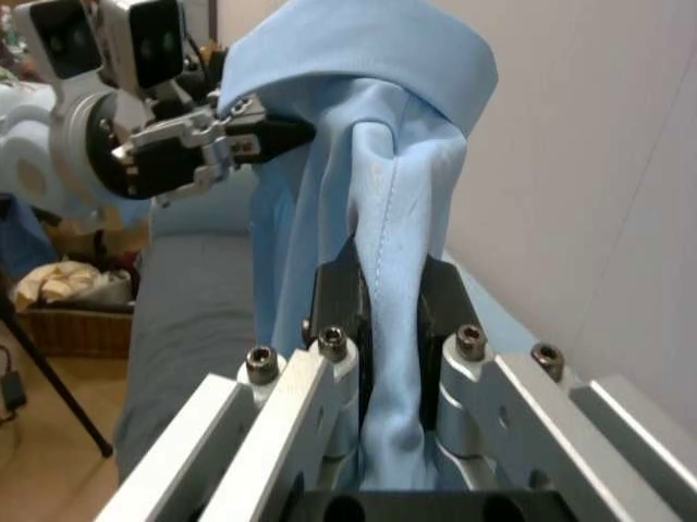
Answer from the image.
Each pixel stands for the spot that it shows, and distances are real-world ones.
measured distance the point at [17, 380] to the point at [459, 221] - 1574 millimeters.
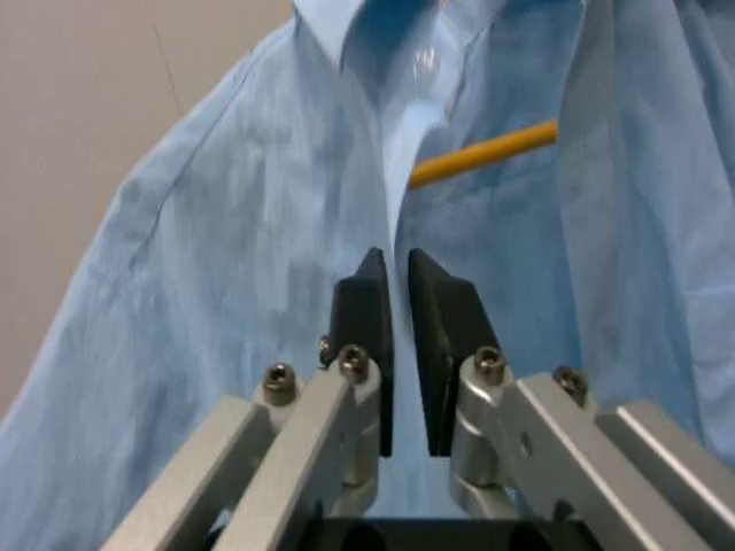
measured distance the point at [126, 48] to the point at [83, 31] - 52 millimeters.
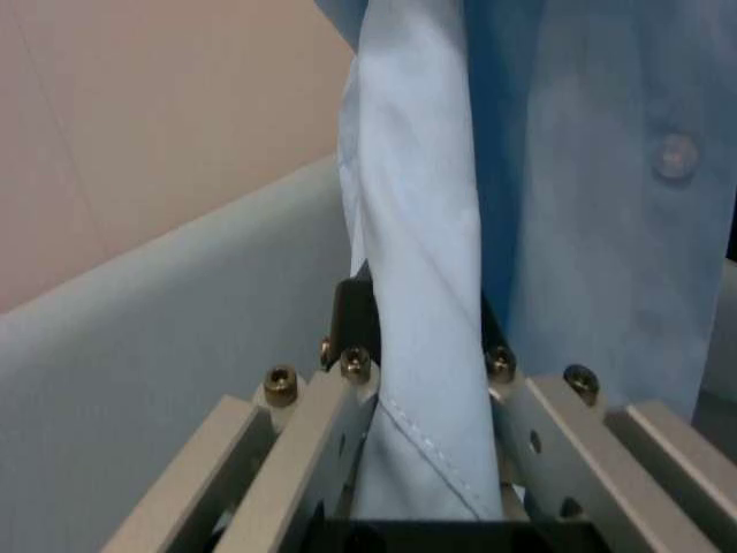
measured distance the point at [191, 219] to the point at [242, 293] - 133 millimeters.
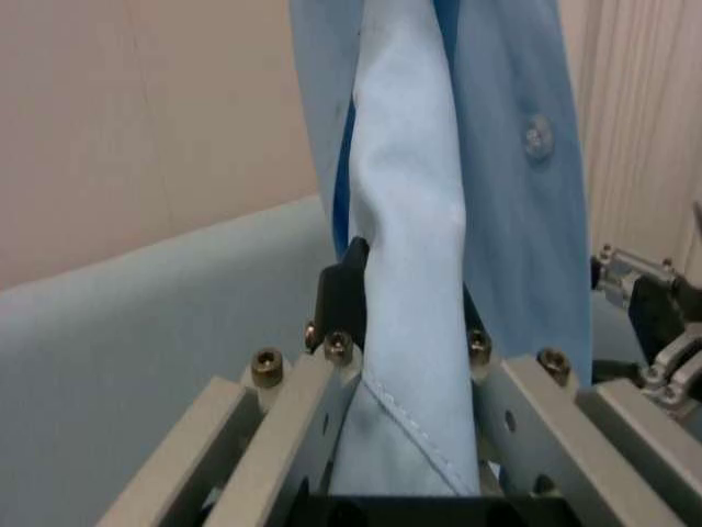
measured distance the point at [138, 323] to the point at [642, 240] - 1218 millimeters.
